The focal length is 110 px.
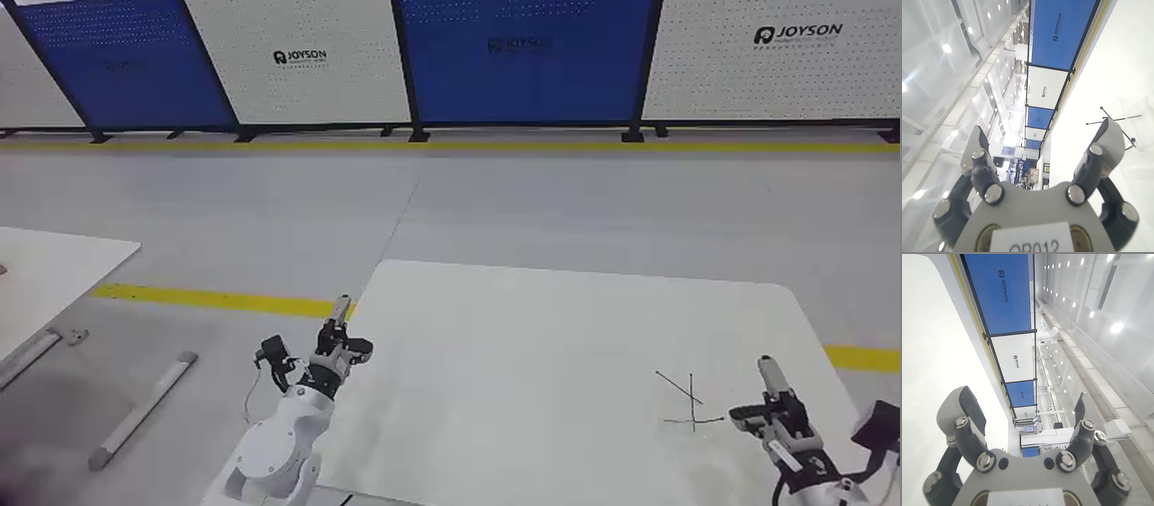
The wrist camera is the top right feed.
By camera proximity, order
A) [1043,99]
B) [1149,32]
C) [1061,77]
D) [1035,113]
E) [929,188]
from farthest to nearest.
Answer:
[929,188] > [1035,113] > [1043,99] > [1061,77] > [1149,32]

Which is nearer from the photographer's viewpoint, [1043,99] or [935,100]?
[1043,99]

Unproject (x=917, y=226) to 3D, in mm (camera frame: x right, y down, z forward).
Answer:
(-3314, 3019, 3661)

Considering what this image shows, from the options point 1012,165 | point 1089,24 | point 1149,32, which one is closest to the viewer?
point 1149,32

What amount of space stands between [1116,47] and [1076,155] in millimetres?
341

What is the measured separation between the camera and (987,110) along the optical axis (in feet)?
20.09

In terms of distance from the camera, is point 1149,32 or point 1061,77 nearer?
point 1149,32

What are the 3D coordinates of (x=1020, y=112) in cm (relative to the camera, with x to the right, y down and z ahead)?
(-31.3, -74.3, 592.3)

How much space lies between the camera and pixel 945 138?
4.17m

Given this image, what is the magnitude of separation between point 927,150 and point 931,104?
5.235 feet

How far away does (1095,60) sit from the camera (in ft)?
1.02

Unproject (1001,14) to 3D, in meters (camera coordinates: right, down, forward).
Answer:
(-1.294, -5.606, 5.234)

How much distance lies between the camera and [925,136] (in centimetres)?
406.6

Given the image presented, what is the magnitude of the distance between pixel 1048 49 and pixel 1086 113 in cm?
222.5

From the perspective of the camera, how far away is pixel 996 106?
615.1 centimetres

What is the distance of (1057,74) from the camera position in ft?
7.90

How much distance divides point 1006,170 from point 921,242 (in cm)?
330.9

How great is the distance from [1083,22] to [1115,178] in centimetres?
236.2

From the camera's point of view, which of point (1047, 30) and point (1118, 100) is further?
point (1047, 30)

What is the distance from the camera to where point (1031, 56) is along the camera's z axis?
2182mm

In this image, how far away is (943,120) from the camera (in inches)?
171.37

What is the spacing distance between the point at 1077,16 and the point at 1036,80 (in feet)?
4.43

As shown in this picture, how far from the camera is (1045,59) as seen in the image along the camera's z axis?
2.18 m
